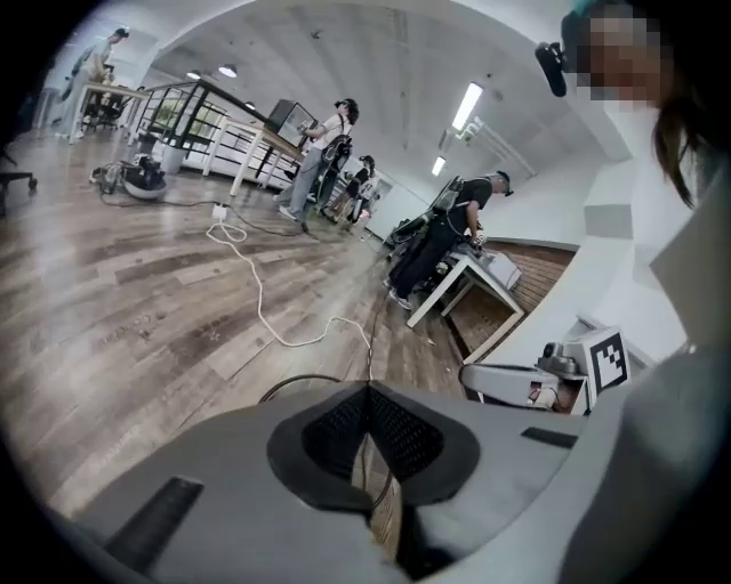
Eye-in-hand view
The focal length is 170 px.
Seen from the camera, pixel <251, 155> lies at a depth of 128 centimetres.
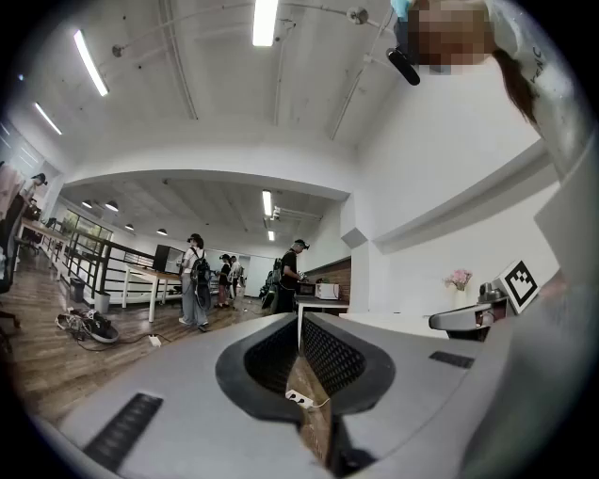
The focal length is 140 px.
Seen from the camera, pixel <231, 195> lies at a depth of 431 centimetres.
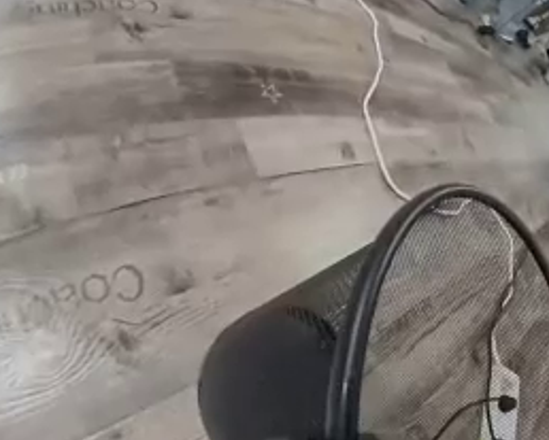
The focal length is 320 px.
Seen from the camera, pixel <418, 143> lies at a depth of 66 centimetres.
